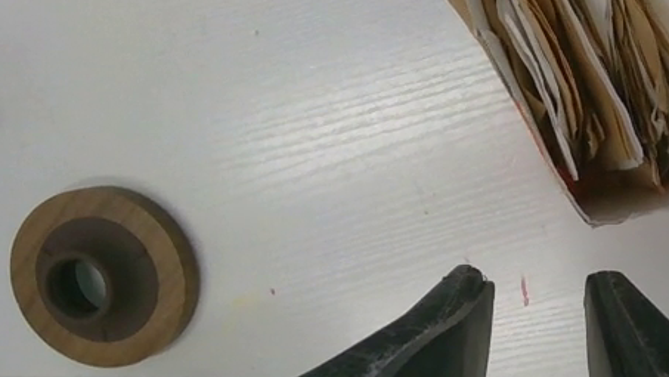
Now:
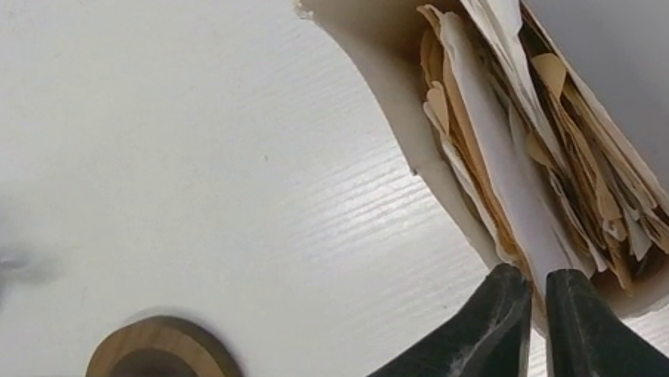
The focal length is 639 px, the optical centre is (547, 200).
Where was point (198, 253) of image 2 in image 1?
[164, 123]
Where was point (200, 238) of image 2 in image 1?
[168, 108]
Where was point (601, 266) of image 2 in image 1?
[639, 159]
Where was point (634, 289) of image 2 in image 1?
[665, 187]
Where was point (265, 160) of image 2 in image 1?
[255, 34]
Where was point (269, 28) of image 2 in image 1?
out of view
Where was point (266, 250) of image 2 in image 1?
[242, 130]
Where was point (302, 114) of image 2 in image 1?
out of view
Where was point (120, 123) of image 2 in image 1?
out of view
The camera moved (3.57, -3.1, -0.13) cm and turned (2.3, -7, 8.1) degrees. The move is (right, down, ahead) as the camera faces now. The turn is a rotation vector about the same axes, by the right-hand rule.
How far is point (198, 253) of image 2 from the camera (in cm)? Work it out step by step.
In image 1: (164, 123)
Lens distortion: small
With the camera's turn undone = (164, 123) rotated by (-2.3, 7, -8.1) degrees = (259, 199)
Parallax in x = 259 - 198 = 61 px
Pixels from centre = 259 - 547 = -288 px
Depth = (focal length * move right - pixels from centre * move ahead) / parallax = (639 * 3.57 - (-288) * (-0.13)) / 61 = (2281.23 - 37.44) / 61 = 2243.79 / 61 = 36.8 cm
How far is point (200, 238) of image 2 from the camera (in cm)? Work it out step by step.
In image 1: (168, 108)
Lens distortion: small
With the camera's turn undone = (168, 108) rotated by (-2.3, 7, -8.1) degrees = (261, 184)
Parallax in x = 261 - 200 = 61 px
Pixels from centre = 261 - 547 = -286 px
Depth = (focal length * move right - pixels from centre * move ahead) / parallax = (639 * 3.57 - (-286) * (-0.13)) / 61 = (2281.23 - 37.18) / 61 = 2244.05 / 61 = 36.8 cm
